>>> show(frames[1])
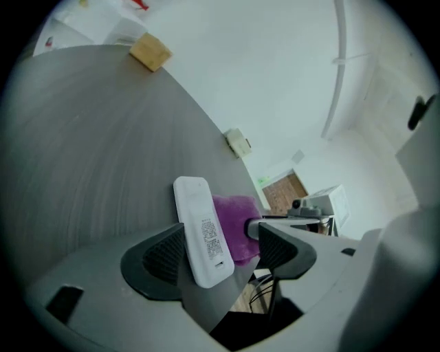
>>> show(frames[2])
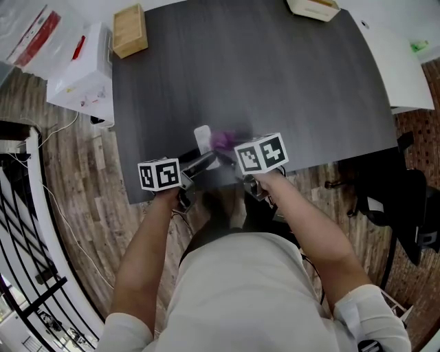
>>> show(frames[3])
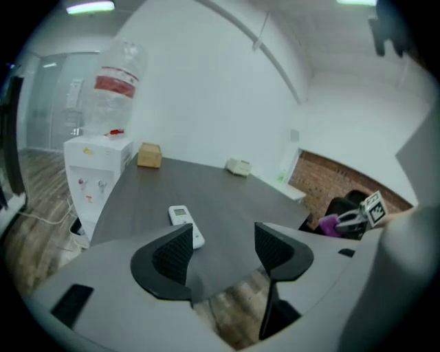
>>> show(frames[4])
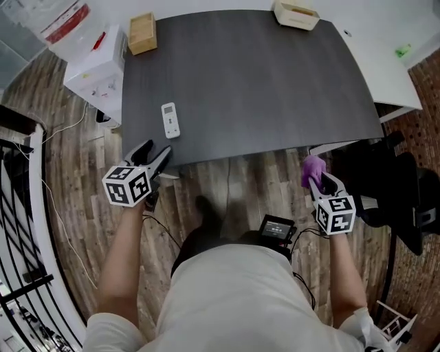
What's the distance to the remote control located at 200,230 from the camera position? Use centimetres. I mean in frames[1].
9.7
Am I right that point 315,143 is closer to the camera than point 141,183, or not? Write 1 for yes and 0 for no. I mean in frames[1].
0
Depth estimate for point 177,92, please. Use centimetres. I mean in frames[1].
33.4
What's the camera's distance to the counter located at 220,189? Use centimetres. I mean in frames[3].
53.2
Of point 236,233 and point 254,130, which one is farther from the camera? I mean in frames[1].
point 254,130
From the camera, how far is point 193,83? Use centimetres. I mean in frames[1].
45.0
